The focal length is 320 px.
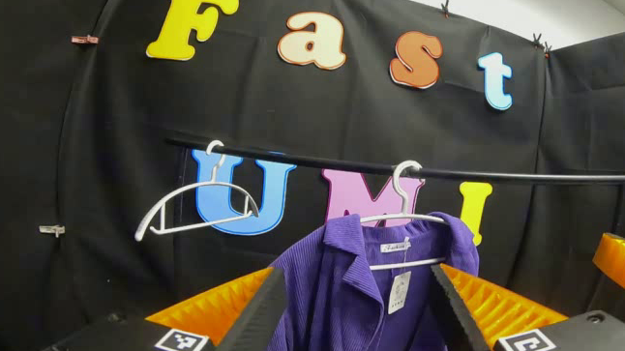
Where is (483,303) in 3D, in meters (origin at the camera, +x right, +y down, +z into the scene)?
(0.067, 0.065, 0.106)

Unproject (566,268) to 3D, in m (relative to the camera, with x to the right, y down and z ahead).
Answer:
(0.940, 0.470, 0.851)

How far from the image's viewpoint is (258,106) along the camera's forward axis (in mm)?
949

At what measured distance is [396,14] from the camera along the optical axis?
99.4 centimetres

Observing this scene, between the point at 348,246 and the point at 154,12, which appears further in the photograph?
the point at 154,12

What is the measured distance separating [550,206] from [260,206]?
1.12 m

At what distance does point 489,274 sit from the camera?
105.8 cm

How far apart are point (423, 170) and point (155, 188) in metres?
0.83

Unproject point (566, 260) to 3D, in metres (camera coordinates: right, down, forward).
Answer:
(0.946, 0.436, 0.863)

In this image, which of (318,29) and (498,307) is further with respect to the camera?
(318,29)

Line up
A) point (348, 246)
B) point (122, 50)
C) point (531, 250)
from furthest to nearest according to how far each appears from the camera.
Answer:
point (531, 250)
point (122, 50)
point (348, 246)

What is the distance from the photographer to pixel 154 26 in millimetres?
894

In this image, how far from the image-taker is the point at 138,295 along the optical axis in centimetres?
91.8

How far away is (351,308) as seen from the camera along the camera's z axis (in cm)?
37.3

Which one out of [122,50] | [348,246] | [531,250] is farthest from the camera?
[531,250]

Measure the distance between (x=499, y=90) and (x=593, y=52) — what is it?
0.50 m

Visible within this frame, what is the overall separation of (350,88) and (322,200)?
43.0 cm

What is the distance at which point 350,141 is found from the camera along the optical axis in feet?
3.26

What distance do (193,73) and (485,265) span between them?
4.400 feet

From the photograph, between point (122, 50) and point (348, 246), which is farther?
point (122, 50)

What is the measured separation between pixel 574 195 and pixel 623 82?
0.54 m

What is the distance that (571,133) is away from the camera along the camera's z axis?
34.80 inches

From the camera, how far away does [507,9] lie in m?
1.17
